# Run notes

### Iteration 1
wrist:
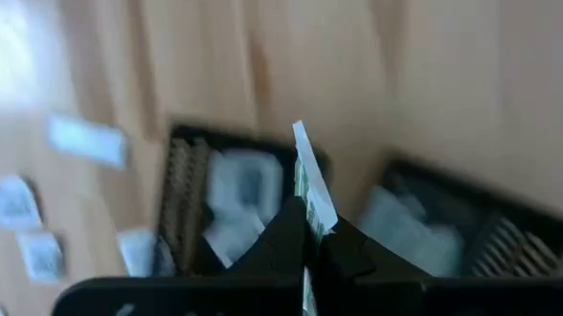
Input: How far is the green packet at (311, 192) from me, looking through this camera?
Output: 9.0 cm.
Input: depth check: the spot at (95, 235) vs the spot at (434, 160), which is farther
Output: The spot at (95, 235).
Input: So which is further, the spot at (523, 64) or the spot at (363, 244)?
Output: The spot at (523, 64).

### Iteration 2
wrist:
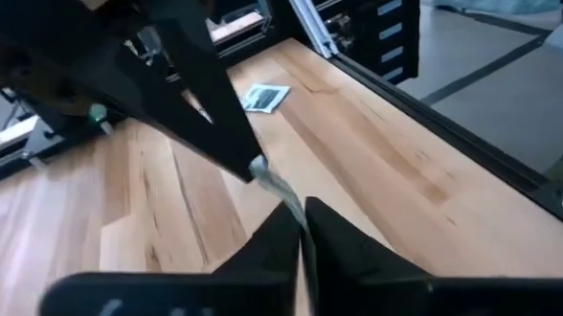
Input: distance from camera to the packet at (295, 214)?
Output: 9.0 cm.
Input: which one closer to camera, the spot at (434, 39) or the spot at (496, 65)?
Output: The spot at (496, 65).

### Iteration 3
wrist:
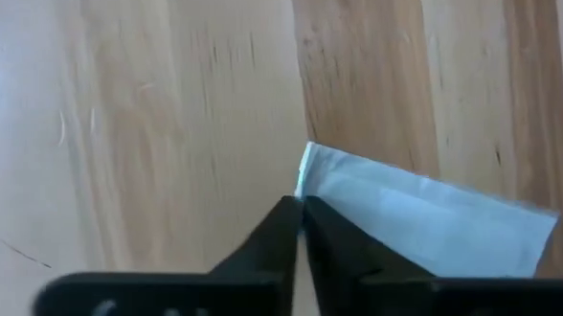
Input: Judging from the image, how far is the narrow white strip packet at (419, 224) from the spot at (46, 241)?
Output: 12.6 cm.
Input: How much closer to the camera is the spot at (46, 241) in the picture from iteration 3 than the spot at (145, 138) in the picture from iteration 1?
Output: 17.3 cm.

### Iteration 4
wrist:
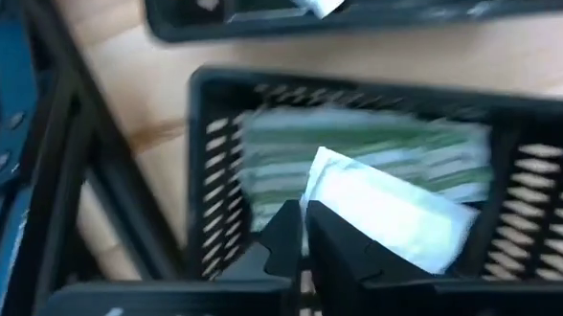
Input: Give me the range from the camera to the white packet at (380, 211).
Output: 12.7 cm.
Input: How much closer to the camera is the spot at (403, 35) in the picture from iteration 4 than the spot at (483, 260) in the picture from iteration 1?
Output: 8.3 cm.
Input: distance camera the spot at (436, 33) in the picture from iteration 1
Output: 21.8 cm.
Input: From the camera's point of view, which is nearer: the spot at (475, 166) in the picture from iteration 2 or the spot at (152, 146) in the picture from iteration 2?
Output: The spot at (475, 166) in the picture from iteration 2.
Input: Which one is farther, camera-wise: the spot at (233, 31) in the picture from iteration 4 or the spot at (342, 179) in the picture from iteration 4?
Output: The spot at (342, 179) in the picture from iteration 4.
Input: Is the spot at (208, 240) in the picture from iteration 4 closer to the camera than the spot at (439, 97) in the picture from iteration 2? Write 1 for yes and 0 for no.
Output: 1
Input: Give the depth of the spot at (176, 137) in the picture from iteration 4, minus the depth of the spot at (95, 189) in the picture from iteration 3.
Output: 6.0 cm.
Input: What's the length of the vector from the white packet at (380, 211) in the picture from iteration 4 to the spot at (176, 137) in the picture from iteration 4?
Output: 10.7 cm.
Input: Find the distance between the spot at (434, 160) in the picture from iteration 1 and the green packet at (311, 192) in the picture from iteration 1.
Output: 17.3 cm.
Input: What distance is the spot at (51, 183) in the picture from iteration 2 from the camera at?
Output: 39.3 cm.
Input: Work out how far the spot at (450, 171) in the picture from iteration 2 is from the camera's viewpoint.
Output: 24.1 cm.
